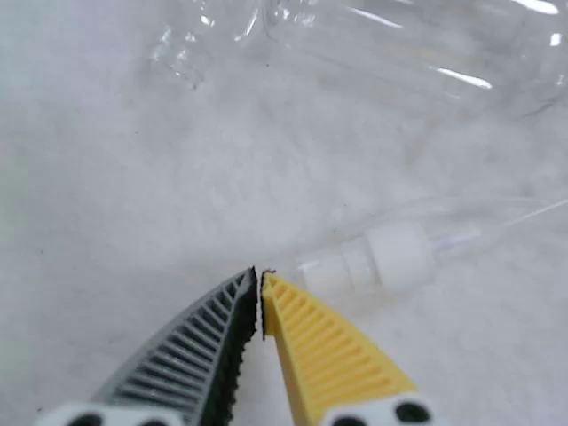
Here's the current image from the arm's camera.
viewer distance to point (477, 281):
0.141 m
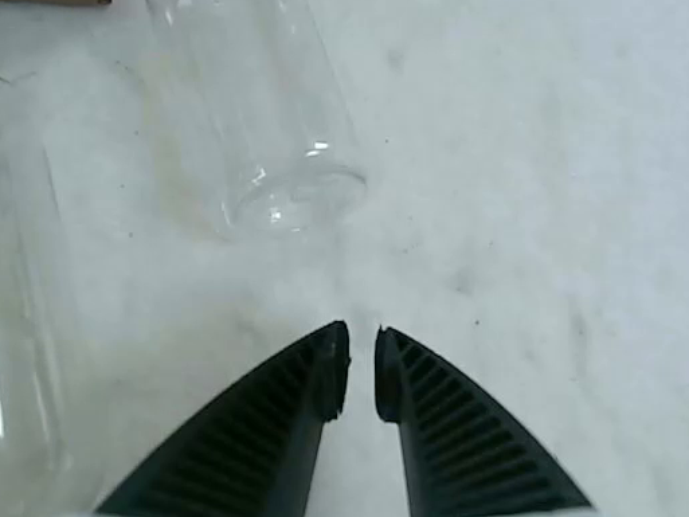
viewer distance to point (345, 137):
0.188 m
